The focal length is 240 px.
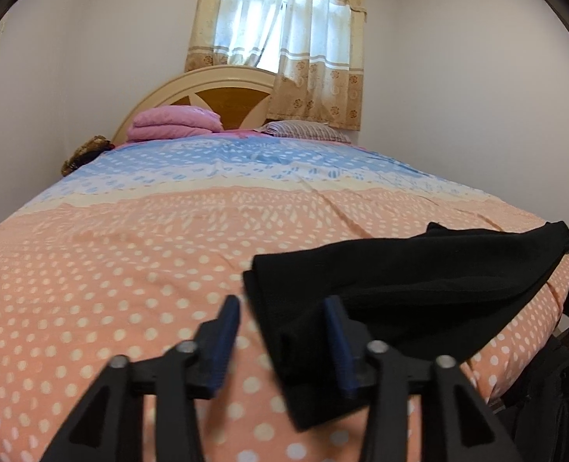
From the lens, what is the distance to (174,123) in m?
1.185

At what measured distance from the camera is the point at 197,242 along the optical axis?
9.57 inches

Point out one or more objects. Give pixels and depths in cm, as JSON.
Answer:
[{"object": "folded pink blanket", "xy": [174, 130], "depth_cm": 117.8}, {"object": "headboard", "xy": [209, 88], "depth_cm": 148.1}, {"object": "pillow", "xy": [306, 131], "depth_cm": 152.4}]

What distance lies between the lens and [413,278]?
0.176m

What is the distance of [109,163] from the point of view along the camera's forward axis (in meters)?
0.645

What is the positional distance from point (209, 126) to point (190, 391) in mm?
1466

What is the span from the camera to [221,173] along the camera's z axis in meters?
0.477

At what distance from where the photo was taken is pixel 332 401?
3.93 inches

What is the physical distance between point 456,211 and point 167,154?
88.6cm

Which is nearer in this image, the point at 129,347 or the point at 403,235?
the point at 129,347

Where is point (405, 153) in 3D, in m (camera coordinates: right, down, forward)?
(1.159, -0.758, 1.992)

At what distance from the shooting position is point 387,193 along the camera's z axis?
1.537 ft

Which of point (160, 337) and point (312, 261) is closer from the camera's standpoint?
point (160, 337)

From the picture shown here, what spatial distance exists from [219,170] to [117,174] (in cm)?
28.7

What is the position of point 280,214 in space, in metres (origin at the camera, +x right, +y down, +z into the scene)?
(-0.005, -0.023, 0.335)

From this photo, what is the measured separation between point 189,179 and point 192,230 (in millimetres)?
217

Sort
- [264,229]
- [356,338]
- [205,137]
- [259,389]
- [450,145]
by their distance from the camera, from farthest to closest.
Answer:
[450,145]
[205,137]
[264,229]
[259,389]
[356,338]

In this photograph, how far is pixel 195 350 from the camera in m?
0.070
